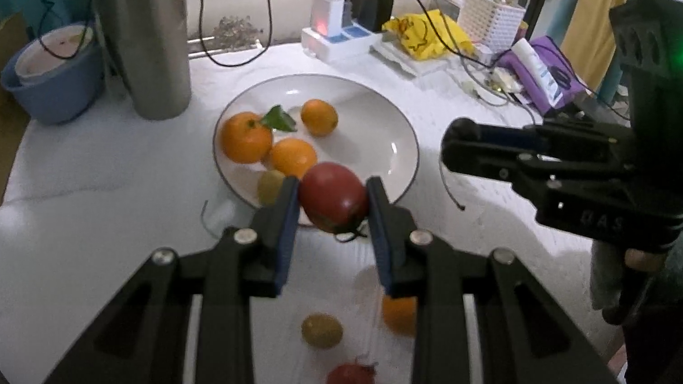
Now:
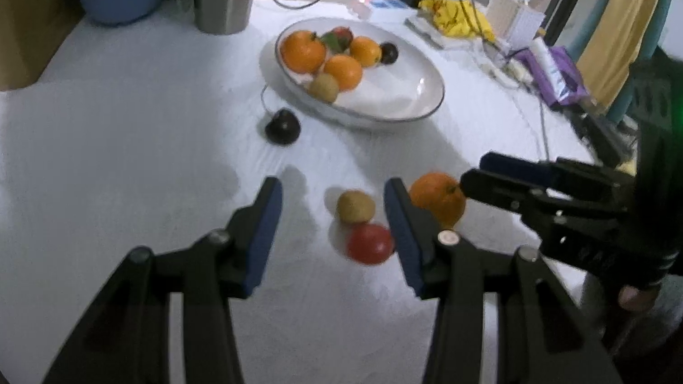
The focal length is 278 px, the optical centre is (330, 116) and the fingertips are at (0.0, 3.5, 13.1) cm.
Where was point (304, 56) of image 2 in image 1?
[246, 149]
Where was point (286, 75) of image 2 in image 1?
[229, 174]
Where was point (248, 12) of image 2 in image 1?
[188, 86]
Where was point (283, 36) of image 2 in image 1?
[222, 120]
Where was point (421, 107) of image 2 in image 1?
[393, 179]
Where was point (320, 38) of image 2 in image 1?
[261, 121]
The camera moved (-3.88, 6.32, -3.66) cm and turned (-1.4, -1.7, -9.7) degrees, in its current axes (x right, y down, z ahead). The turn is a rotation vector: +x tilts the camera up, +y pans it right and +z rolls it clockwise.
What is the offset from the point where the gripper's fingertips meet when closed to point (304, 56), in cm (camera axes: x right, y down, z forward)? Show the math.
Same point in image 1: (246, 149)
Lens distortion: small
With the camera's turn undone = (246, 149) rotated by (1.4, 1.7, 9.7) degrees = (251, 128)
Parallax in y = 128 - 56 = 72 px
Pixels from centre = 128 - 116 = 12 px
Depth = (focal length * move down - pixels from centre * move ahead) / parallax = (278 * 6.32 - 12 * (-3.66)) / 72 = (1756.96 - (-43.92)) / 72 = 1800.88 / 72 = 25.0 cm
Right of the camera = (x - centre x) * depth / focal length = (304 - 330) * 25.0 / 278 = -2.3 cm
Down from the camera = (y - centre y) * depth / focal length = (56 - 116) * 25.0 / 278 = -5.4 cm
Offset = (right, down, depth) - fingertips = (-2.3, -5.4, 25.0) - (0.0, 3.5, 13.1) = (-2.3, -8.9, 11.9) cm
Is that point where the fingertips would close? no
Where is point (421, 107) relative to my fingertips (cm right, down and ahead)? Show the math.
Same point in image 1: (393, 179)
Lens distortion: small
With the camera's turn undone = (393, 179) rotated by (1.4, 1.7, 9.7) degrees = (390, 183)
Parallax in y = 183 - 107 = 76 px
Pixels from centre = 183 - 116 = 67 px
Depth = (focal length * move down - pixels from centre * move ahead) / parallax = (278 * 6.32 - 67 * (-3.66)) / 76 = (1756.96 - (-245.22)) / 76 = 2002.18 / 76 = 26.3 cm
Right of the camera: about 9.0 cm
Down from the camera: about -0.9 cm
Offset = (right, down, depth) - fingertips = (9.0, -0.9, 26.3) - (0.0, 3.5, 13.1) = (9.0, -4.4, 13.2) cm
Is that point where the fingertips would close? no
